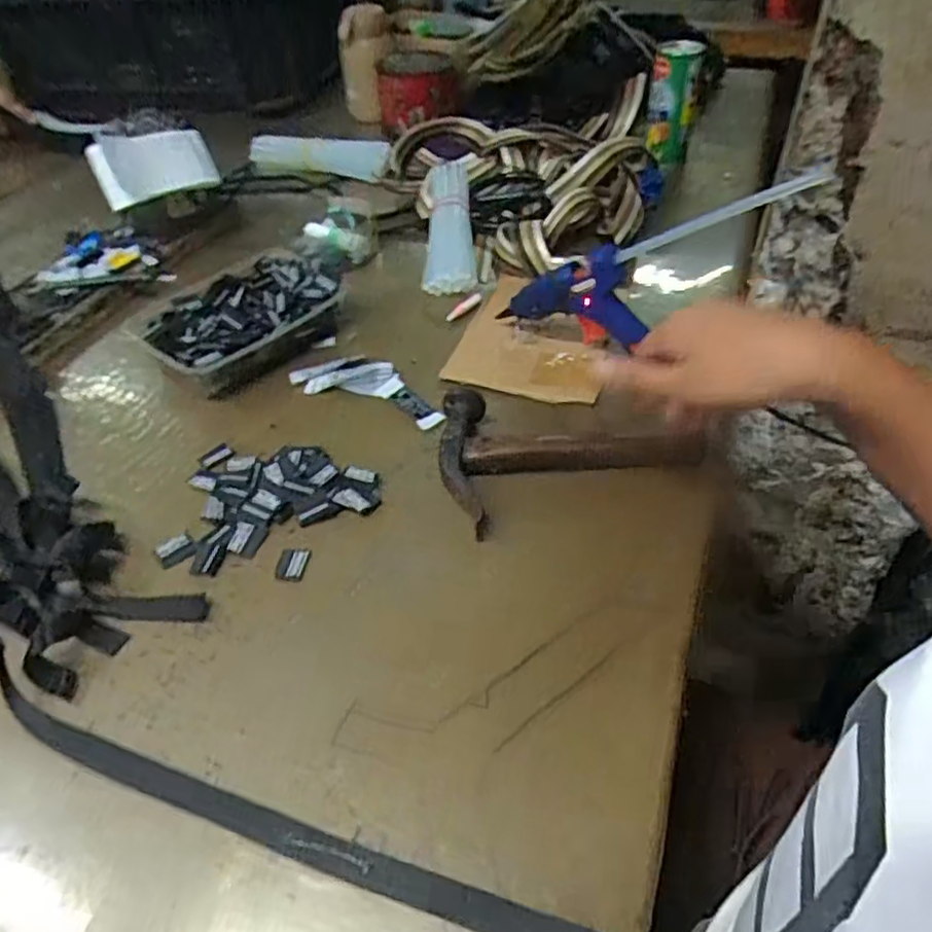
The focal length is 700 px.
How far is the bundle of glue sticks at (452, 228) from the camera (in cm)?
71.7
